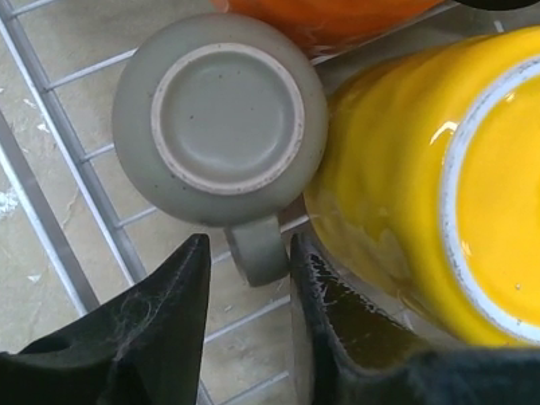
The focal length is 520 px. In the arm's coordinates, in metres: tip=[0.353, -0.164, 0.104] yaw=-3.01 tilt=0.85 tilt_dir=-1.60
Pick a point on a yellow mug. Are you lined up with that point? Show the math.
Yellow mug: at (507, 180)
Spot straight below the gripper: (250, 245)
Gap right in the picture ~ 0.052 m
Gap up in the picture ~ 0.019 m
Picture right, in the arm's axes = (cos(yaw), sin(yaw)) = (cos(-3.01), sin(-3.01)) = (-0.991, -0.131)
Picture up, in the arm's axes = (-sin(yaw), cos(yaw)) = (0.131, -0.991)
Move = gap right * picture right + gap up * picture up = 0.052 * (-0.991, -0.131) + 0.019 * (0.131, -0.991) = (-0.049, -0.026) m
Goal = tip + move = (0.353, -0.164) + (-0.049, -0.026) = (0.304, -0.190) m
Distance to move = sqrt((-0.049)**2 + (-0.026)**2) = 0.055 m
Lined up (within 0.02 m)? 0.055 >= 0.02, so no
